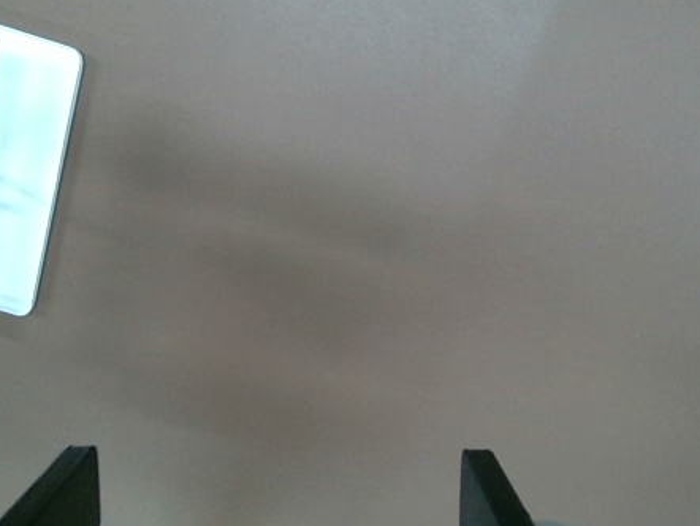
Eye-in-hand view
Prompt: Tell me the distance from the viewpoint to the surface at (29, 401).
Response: About 22.3 in

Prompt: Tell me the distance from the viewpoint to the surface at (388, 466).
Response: About 23.7 in

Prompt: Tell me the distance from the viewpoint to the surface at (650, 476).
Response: About 24.3 in

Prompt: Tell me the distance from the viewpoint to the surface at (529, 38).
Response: About 18.9 in

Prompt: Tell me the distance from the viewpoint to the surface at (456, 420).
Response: About 23.2 in

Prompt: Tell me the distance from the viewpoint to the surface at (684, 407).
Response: About 23.4 in

